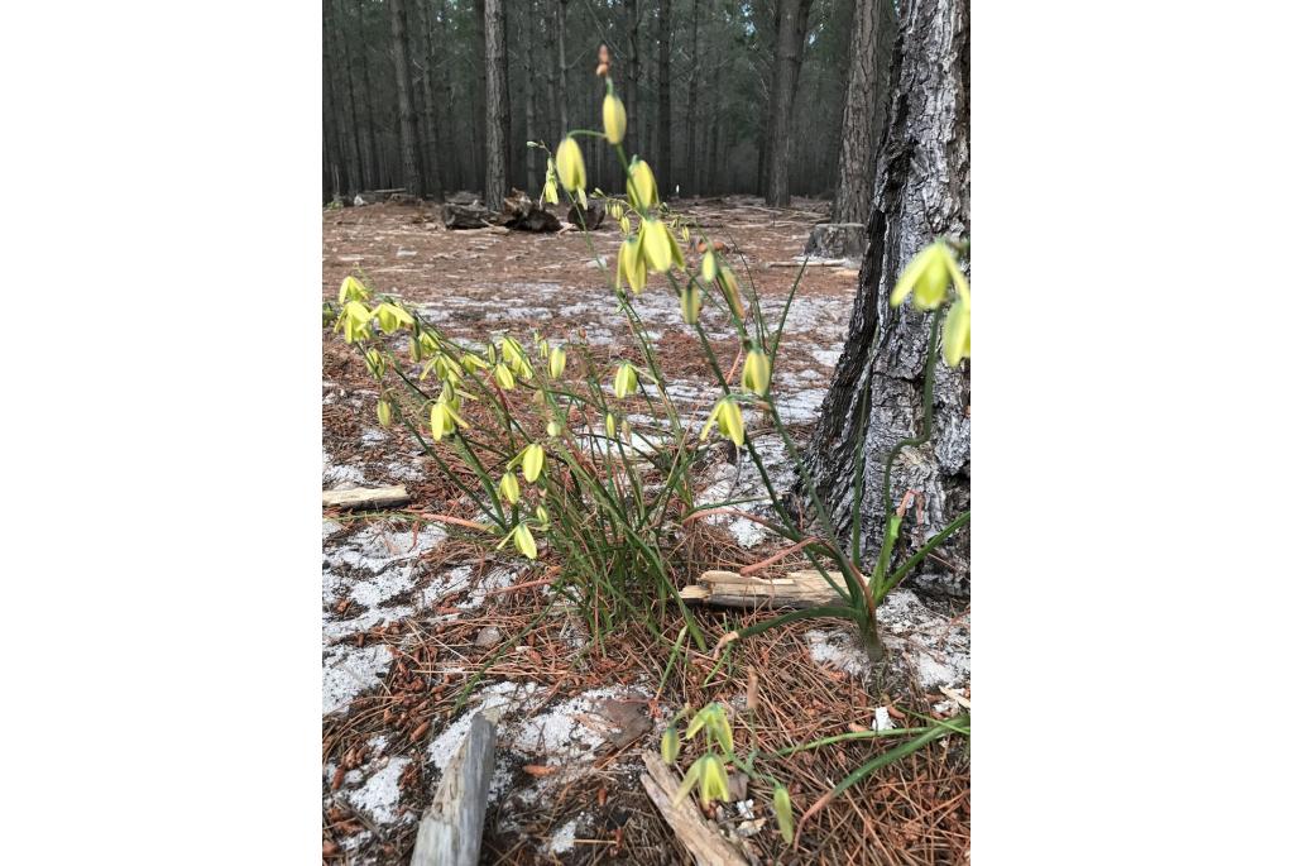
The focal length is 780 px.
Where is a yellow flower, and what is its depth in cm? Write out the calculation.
Position in the image: (929, 277)
Opposite edges: (891, 305), (957, 258)
Size in the image = sqrt((957 - 891)^2 + (305 - 258)^2) = 81 px
Real size ≈ 3.4 cm
Distance = focal length * real size / size in the image = 780 * 3.4 / 81 = 32.7 cm
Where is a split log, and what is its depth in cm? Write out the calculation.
Position in the image: (763, 589)
Opposite edges: (680, 591), (864, 579)
Size in the image = sqrt((864 - 680)^2 + (591 - 579)^2) = 184 px
Real size ≈ 15.1 cm
Distance = focal length * real size / size in the image = 780 * 15.1 / 184 = 64.0 cm
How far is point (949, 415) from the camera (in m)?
0.633
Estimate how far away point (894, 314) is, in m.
0.653
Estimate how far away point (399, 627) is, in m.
0.658
